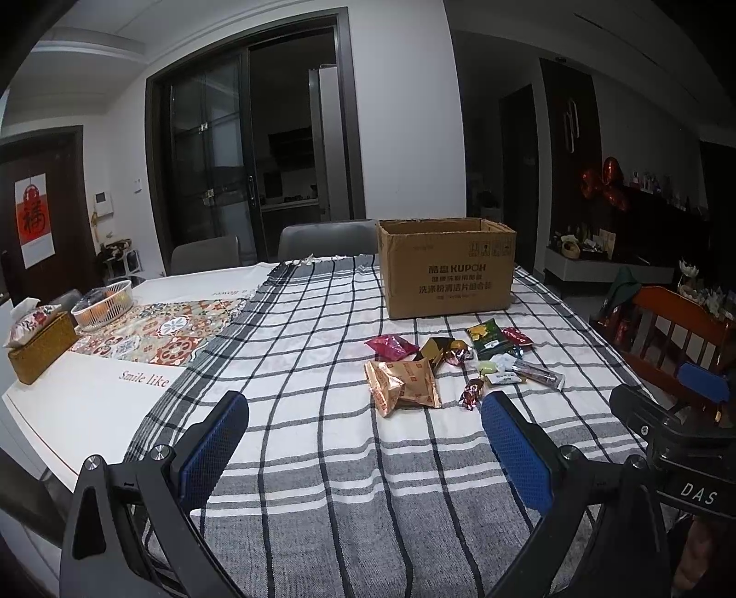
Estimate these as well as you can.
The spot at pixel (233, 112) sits 137.8 cm from the camera.
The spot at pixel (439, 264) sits 44.8 cm from the camera.
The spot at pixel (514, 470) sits 7.4 cm from the camera.
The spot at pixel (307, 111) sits 298.3 cm from the camera.
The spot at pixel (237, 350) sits 44.5 cm from the camera.
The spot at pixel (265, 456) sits 25.4 cm from the camera.
